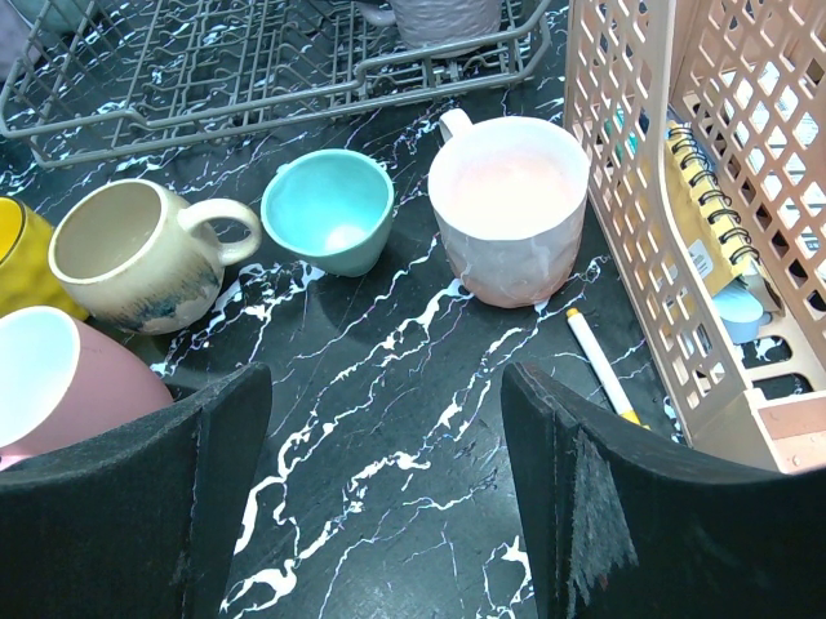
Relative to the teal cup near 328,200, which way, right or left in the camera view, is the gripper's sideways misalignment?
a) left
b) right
b

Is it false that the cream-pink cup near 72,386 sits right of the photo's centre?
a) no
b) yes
b

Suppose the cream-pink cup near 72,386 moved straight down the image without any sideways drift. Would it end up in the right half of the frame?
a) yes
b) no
b

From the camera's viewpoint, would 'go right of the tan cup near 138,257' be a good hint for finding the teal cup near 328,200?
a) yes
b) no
a

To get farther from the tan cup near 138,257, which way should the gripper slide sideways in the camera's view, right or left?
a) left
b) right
b

